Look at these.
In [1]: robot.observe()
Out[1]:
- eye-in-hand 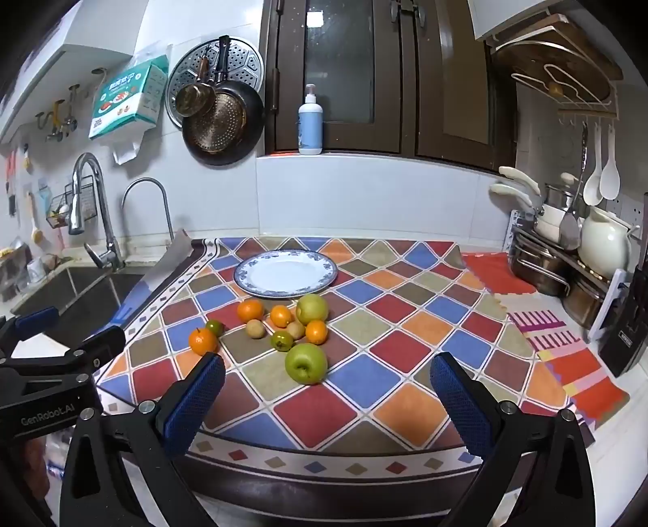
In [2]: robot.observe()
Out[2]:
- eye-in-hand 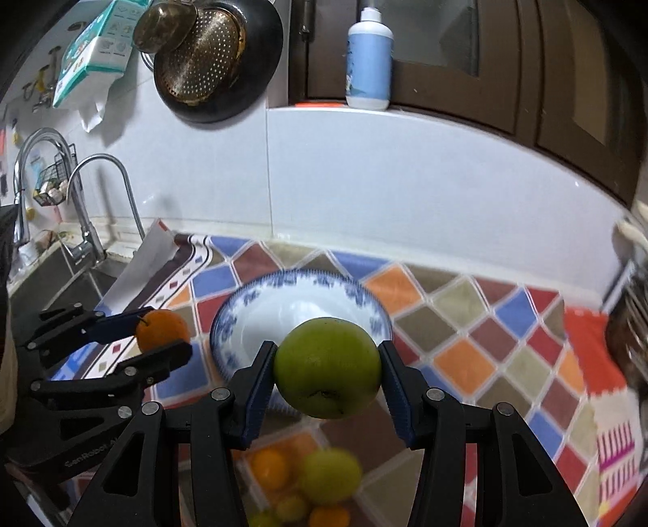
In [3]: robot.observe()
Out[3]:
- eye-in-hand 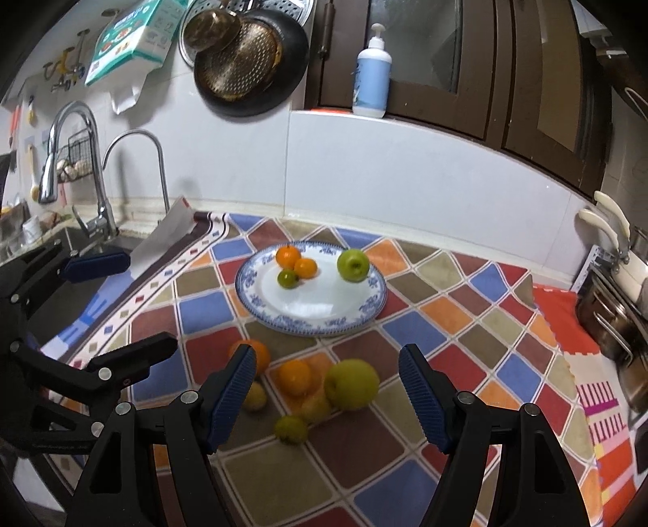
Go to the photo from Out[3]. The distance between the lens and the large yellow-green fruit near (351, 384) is 19.6 centimetres.
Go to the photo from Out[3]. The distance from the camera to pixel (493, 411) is 6.6 centimetres.
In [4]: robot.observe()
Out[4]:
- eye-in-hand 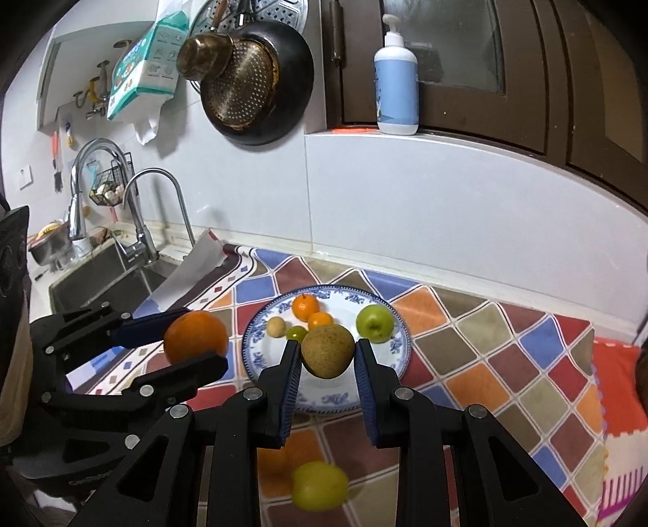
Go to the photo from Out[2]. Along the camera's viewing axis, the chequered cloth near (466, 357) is 27.0 centimetres out.
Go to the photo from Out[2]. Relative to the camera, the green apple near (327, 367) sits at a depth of 9.0 centimetres.
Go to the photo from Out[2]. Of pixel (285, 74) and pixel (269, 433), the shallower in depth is pixel (269, 433).
